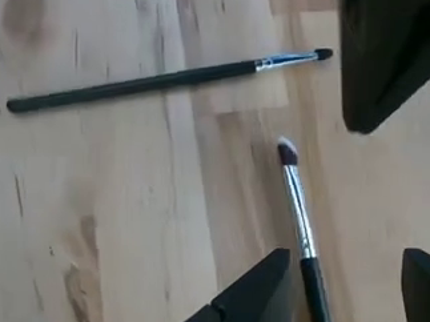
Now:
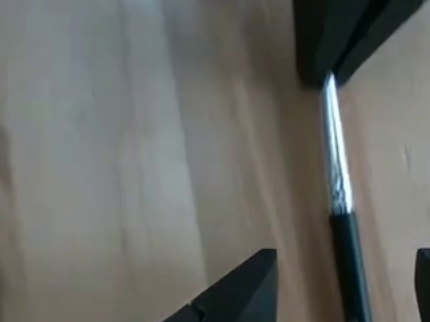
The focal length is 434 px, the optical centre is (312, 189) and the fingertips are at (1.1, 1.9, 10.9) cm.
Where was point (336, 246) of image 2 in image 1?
[306, 285]
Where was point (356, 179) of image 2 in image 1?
[323, 238]
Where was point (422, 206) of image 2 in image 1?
[382, 265]
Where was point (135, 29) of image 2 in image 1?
[178, 150]
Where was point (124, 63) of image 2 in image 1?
[170, 171]
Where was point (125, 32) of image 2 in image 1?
[172, 152]
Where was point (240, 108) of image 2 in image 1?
[246, 197]
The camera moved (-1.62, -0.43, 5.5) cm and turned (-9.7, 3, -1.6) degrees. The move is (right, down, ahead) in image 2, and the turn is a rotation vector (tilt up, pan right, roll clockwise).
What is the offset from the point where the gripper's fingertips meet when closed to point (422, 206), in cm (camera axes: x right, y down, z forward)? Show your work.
In image 1: (382, 265)
Lens distortion: small
Without the rotation = (382, 265) rotated by (9.7, -3, 1.6) degrees = (357, 192)
Shift in x = 357 - 422 = -65 px
Pixels from centre = 357 - 312 = 45 px
Depth = (focal length * move right - pixels from centre * move ahead) / shift = (434 * (-1.62) - 45 * 5.5) / (-65) = (-703.08 - 247.5) / (-65) = -950.58 / (-65) = 14.6 cm
Right of the camera = (x - centre x) * depth / focal length = (422 - 312) * 14.6 / 434 = 3.7 cm
Down from the camera = (y - centre y) * depth / focal length = (206 - 189) * 14.6 / 434 = 0.6 cm
Offset = (right, down, depth) - fingertips = (3.7, 0.6, 14.6) - (1.1, 1.9, 10.9) = (2.6, -1.3, 3.7) cm
Between the fingers? no
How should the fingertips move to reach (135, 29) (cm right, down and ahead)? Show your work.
In image 1: (178, 150)
Lens distortion: small
Without the rotation = (178, 150) rotated by (9.7, -3, 1.6) degrees = (150, 68)
Shift in y = 68 - 29 = 39 px
Pixels from centre = 68 - 189 = -121 px
Depth = (focal length * move down - pixels from centre * move ahead) / shift = (434 * (-0.43) - (-121) * 5.5) / 39 = (-186.62 - (-665.5)) / 39 = 478.88 / 39 = 12.3 cm
Right of the camera = (x - centre x) * depth / focal length = (135 - 312) * 12.3 / 434 = -5.0 cm
Down from the camera = (y - centre y) * depth / focal length = (29 - 189) * 12.3 / 434 = -4.5 cm
Offset = (right, down, depth) - fingertips = (-5.0, -4.5, 12.3) - (1.1, 1.9, 10.9) = (-6.1, -6.4, 1.4) cm
Between the fingers? no
